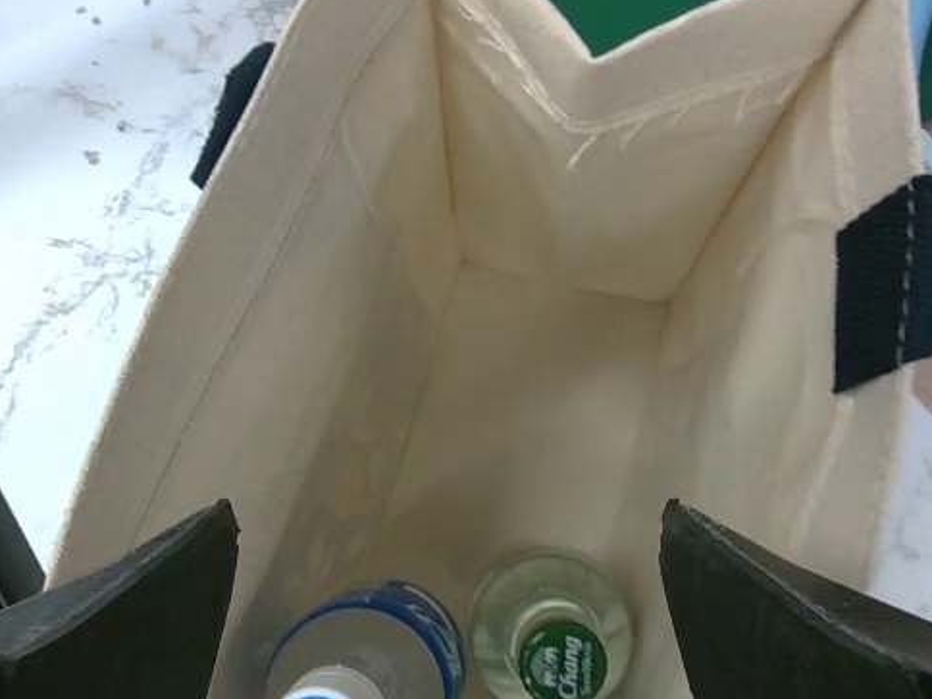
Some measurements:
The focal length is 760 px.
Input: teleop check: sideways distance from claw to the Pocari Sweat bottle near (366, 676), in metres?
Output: left by 0.024 m
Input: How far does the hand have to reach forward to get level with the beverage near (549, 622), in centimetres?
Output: about 2.3 cm
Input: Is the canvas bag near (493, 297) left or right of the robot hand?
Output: right
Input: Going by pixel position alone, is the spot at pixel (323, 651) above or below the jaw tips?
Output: below
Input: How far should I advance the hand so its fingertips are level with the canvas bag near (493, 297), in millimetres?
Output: about 237 mm
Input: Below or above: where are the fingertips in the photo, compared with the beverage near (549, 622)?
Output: above
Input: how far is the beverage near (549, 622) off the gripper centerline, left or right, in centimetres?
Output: right by 3.1 cm
